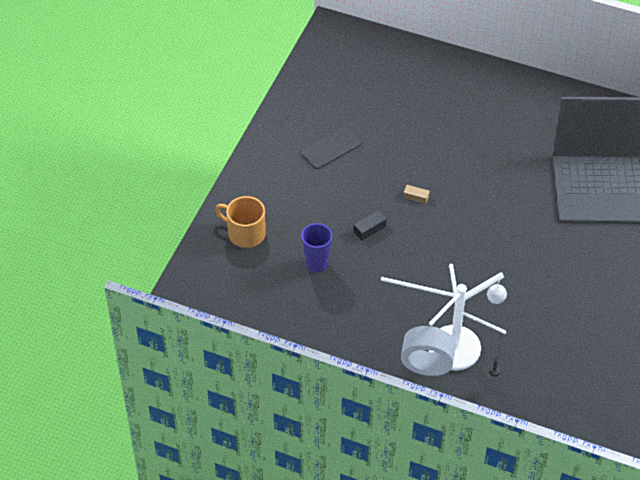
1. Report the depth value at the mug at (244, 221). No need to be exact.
3.8 m
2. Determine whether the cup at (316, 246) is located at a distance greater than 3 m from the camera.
yep
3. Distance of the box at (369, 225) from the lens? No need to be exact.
3.7 m
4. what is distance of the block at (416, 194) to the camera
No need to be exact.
3.8 m
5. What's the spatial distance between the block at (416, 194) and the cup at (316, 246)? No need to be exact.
0.3 m
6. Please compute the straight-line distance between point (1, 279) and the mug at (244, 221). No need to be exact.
1.1 m
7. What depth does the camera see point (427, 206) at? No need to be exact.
3.8 m
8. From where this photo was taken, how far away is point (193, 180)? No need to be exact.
4.9 m
